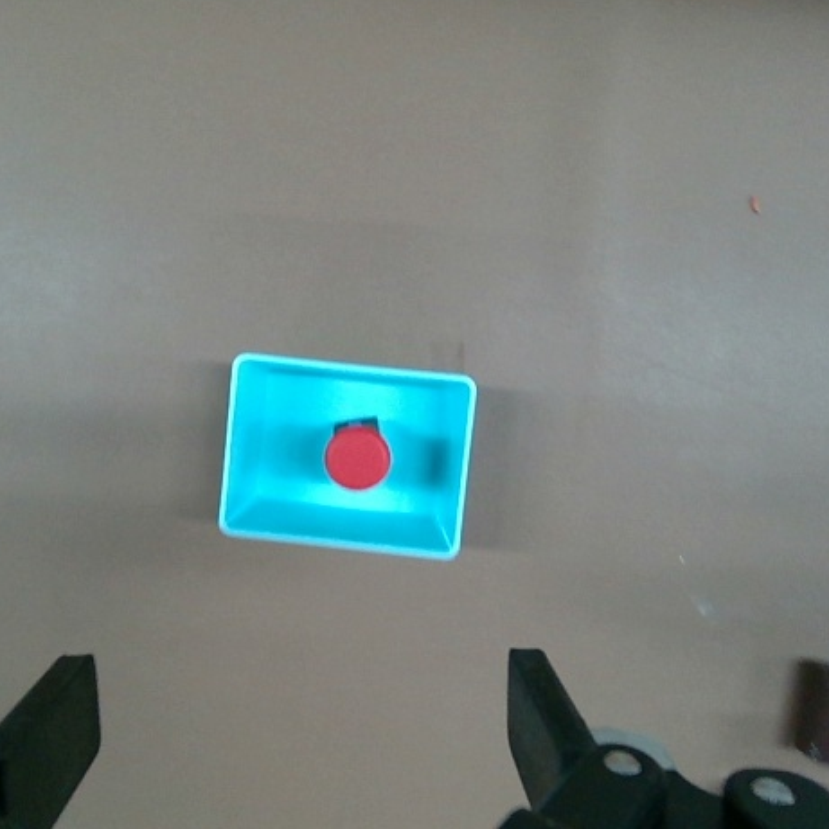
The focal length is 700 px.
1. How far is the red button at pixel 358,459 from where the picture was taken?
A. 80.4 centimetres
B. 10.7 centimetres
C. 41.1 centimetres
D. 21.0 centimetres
C. 41.1 centimetres
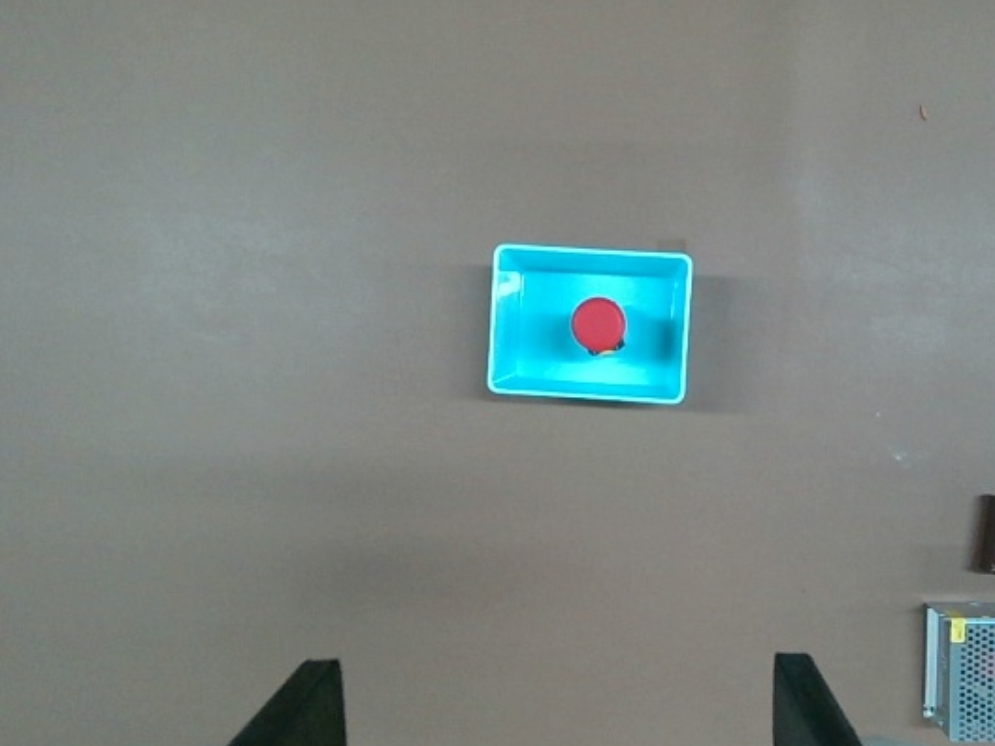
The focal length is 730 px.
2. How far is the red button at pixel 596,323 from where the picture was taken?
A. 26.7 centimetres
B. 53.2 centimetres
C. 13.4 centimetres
B. 53.2 centimetres
